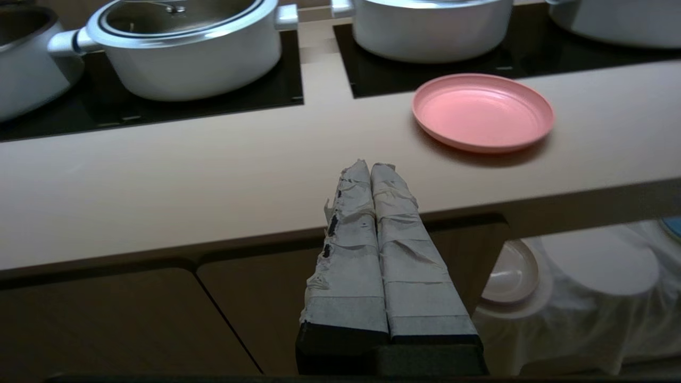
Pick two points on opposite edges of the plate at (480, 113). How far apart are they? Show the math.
Physical span ≈ 19.8 cm
Edges: (412, 107), (554, 120)
Span in pixels = √((554 - 412)² + (120 - 107)²) = 143 px
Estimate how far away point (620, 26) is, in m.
0.626
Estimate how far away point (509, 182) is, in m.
0.428
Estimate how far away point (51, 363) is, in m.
0.558
